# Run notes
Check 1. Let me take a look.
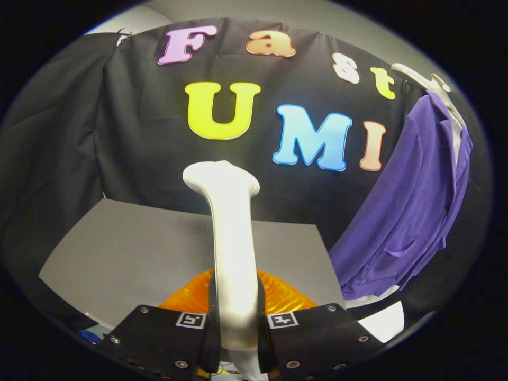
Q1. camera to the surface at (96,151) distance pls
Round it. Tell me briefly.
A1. The depth is 49 centimeters.

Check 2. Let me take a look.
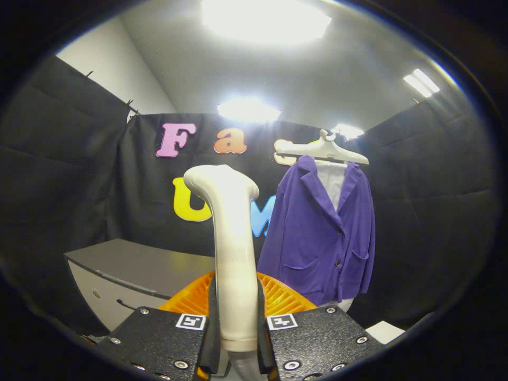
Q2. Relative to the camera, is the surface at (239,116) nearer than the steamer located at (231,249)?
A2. No

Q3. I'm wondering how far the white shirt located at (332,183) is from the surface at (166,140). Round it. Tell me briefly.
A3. Approximately 104 centimeters.

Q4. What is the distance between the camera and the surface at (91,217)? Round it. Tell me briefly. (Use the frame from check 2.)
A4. Roughly 63 centimeters from the viewpoint.

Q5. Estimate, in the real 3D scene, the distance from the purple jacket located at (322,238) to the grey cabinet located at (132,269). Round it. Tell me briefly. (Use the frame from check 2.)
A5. Approximately 56 centimeters.

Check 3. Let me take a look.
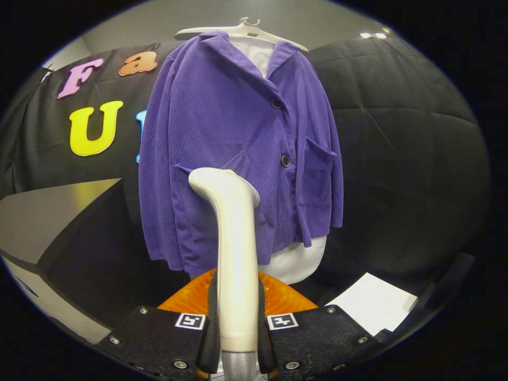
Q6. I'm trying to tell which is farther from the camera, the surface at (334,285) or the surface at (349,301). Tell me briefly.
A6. The surface at (334,285) is deeper.

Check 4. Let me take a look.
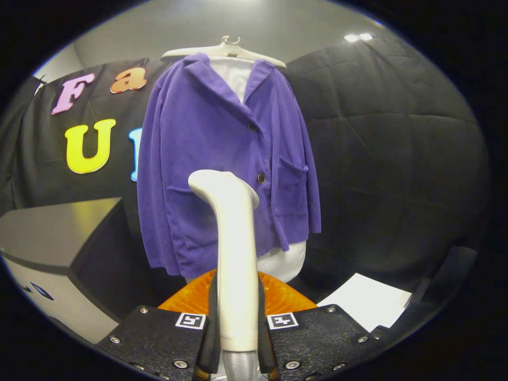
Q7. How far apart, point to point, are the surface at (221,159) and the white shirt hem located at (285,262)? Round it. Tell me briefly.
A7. About 30 centimeters, straight-line.

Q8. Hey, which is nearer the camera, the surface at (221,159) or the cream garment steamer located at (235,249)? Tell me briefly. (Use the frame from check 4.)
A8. Looks like the cream garment steamer located at (235,249).

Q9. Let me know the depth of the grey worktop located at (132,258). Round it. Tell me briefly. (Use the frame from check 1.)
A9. Looks like 21 centimeters.

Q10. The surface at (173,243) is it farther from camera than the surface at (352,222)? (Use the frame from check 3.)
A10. No

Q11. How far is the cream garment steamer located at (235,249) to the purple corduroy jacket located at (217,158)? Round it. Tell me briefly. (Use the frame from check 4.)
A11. It's about 24 centimeters.

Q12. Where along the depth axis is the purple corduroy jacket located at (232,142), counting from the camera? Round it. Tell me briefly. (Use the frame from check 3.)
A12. It's 27 centimeters away.

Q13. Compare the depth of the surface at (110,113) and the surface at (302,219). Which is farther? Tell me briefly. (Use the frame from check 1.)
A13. I think the surface at (302,219).

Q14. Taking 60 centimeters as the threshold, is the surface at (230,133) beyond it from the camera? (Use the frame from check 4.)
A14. No

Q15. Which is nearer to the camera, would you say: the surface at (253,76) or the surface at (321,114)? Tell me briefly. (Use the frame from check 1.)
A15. The surface at (253,76) sits closer.

